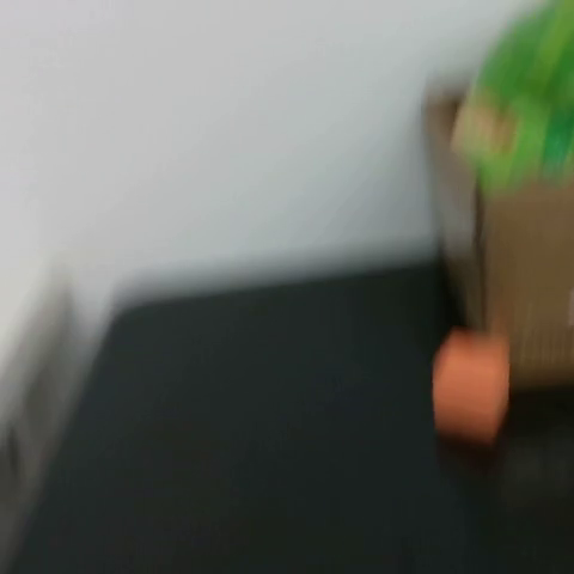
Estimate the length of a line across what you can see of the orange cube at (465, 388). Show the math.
Actual span ≈ 4.5 cm
Endpoints: (433, 388), (508, 388)
Span in pixels = 508 − 433 = 75 px
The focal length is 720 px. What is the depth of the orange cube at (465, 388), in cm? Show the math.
Depth = focal length × actual span ÷ span in pixels = 720 × 4.5 ÷ 75 = 43.2 cm
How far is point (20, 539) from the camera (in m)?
0.367
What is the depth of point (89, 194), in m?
0.598
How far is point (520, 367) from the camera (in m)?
0.465
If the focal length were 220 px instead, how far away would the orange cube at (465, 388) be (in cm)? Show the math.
Depth = focal length × actual span ÷ span in pixels = 220 × 4.5 ÷ 75 = 13.2 cm
